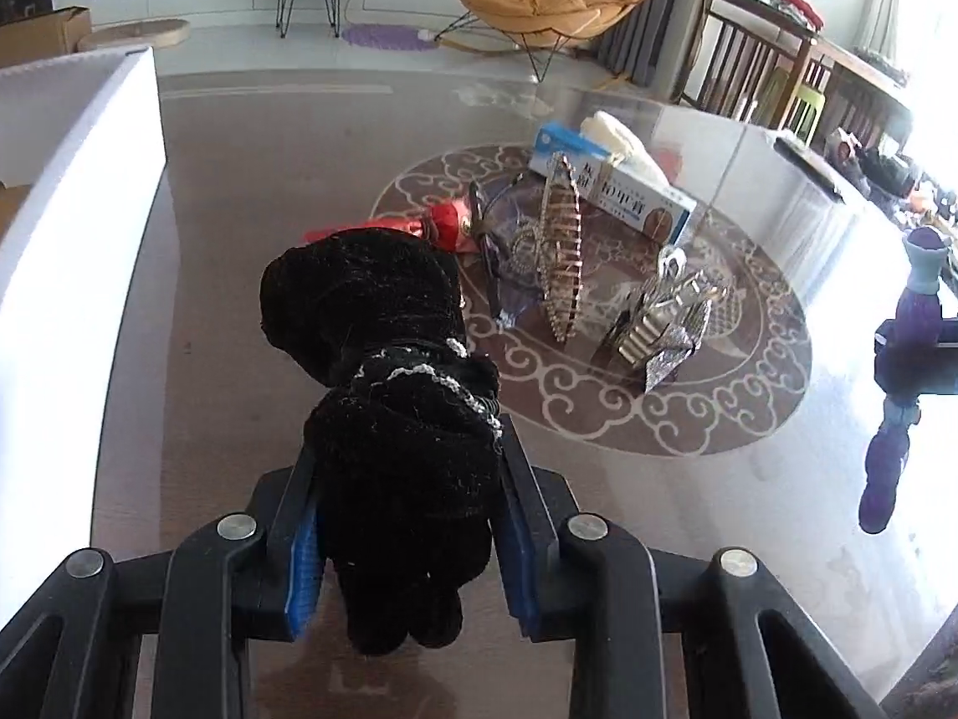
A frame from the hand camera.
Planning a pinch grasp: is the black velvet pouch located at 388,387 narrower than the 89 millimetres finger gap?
yes

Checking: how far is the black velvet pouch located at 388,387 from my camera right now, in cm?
9.7 centimetres

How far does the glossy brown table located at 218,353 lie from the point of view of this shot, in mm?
250 millimetres

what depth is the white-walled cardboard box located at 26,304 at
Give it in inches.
5.6 inches

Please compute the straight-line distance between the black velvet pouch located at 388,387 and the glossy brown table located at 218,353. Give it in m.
0.179 metres

